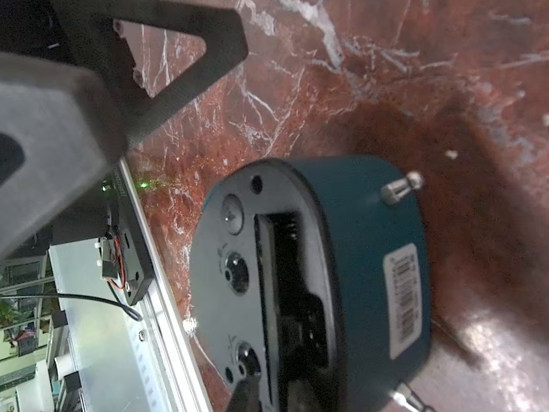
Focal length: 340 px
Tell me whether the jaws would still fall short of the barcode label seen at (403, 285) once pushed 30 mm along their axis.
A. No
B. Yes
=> A
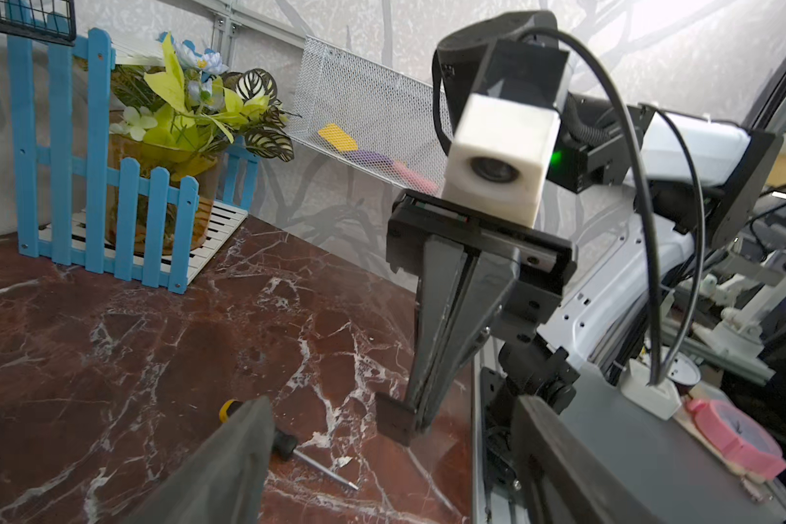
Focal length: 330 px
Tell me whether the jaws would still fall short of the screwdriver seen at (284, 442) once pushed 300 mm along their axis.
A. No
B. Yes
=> A
